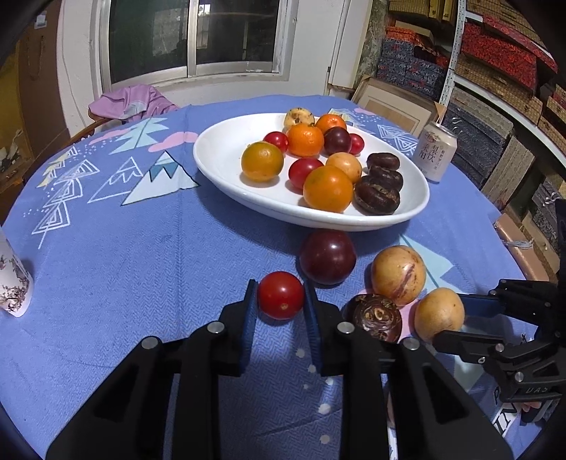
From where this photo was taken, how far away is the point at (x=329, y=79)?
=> around 46 inches
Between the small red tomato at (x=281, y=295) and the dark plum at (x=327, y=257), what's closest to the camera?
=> the small red tomato
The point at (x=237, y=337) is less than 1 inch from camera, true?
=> no
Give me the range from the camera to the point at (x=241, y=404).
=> around 4 inches
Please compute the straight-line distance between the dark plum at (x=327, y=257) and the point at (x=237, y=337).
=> around 3 inches
